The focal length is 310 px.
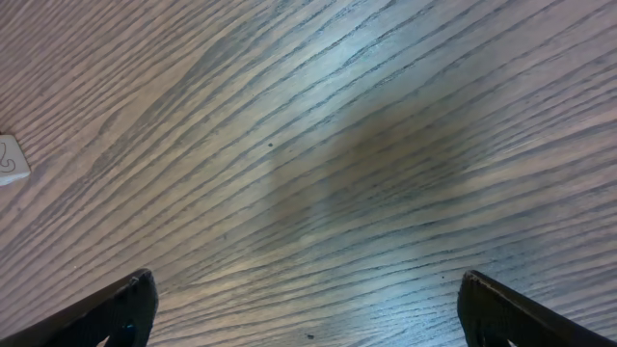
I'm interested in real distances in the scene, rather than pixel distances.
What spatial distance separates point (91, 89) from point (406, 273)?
21.8 cm

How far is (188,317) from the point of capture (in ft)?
0.702

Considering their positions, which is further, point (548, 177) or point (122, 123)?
point (122, 123)

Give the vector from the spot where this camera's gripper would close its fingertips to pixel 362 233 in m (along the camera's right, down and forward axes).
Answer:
(0.032, -0.001, 0.078)

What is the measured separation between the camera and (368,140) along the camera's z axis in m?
0.161

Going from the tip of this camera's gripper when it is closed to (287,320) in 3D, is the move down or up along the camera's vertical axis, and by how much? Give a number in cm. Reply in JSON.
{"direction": "down", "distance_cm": 5.8}

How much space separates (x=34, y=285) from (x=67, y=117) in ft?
0.469

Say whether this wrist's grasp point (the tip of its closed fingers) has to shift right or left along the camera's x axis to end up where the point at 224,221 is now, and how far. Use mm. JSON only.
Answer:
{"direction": "left", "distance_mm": 50}

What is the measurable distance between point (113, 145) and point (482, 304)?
0.211 metres

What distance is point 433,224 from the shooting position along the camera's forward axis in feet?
0.534

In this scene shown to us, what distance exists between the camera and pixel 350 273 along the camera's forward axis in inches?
7.07

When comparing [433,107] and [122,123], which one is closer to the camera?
[433,107]

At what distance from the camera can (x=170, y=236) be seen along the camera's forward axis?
0.664 feet

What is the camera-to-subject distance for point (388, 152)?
160mm

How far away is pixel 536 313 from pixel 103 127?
227 mm

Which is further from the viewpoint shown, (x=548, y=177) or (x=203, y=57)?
(x=203, y=57)

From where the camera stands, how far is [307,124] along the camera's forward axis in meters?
0.166

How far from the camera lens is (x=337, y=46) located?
0.155m

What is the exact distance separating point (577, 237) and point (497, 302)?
0.111 meters

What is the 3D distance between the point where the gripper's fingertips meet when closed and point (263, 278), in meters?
0.106

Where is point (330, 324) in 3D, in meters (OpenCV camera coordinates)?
(0.015, 0.093, 0.190)

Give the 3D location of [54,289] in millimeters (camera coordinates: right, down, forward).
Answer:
(-193, 90, 238)

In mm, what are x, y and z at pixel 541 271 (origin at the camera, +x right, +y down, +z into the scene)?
(119, 50, 156)

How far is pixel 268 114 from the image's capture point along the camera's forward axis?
17.0 centimetres
